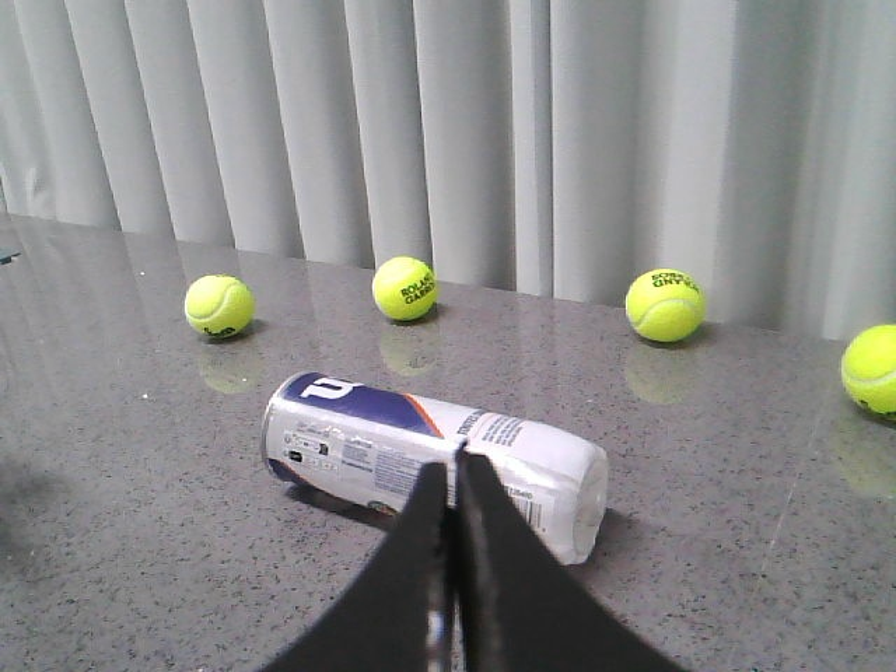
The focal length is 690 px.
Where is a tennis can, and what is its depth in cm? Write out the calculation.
Location: (350, 440)
Opposite edges: (267, 411), (603, 507)
Apparent span = √((603 − 267)² + (507 − 411)²) = 349 px
Physical span ≈ 21.1 cm
Depth = focal length × physical span / apparent span = 690 × 21.1 / 349 = 41.7 cm
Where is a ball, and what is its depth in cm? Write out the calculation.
Location: (664, 301)
Opposite edges: (626, 305), (704, 305)
Apparent span = 704 − 626 = 78 px
Physical span ≈ 6.7 cm
Depth = focal length × physical span / apparent span = 690 × 6.7 / 78 = 59.3 cm
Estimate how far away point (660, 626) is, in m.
0.339
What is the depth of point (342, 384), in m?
0.441
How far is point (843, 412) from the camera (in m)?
0.504
